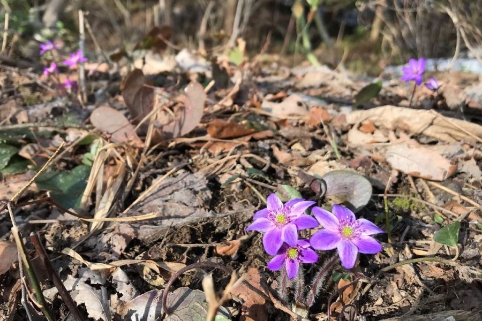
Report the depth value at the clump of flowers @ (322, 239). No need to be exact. 0.18 meters
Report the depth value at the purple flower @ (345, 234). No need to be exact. 0.19 meters
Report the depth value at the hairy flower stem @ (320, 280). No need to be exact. 0.20 meters
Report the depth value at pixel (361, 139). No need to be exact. 0.29 meters
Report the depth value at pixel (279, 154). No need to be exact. 0.28 meters
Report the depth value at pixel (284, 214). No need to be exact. 0.19 meters
